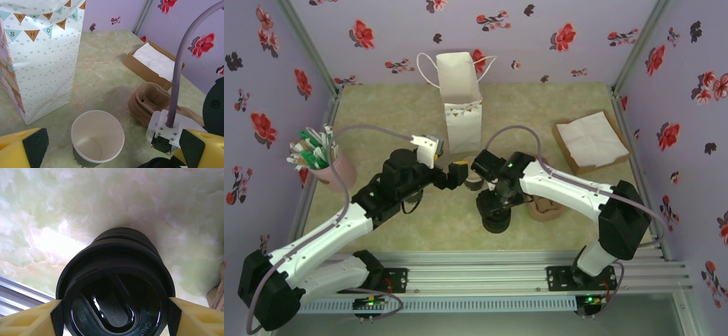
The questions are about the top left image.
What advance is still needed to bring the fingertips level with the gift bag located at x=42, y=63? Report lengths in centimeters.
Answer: Roughly 13.1 cm.
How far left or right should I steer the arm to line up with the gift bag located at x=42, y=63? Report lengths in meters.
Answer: 0.112 m to the left.
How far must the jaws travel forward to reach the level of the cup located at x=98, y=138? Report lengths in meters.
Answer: Roughly 0.144 m.
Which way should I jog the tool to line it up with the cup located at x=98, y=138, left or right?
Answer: Left.
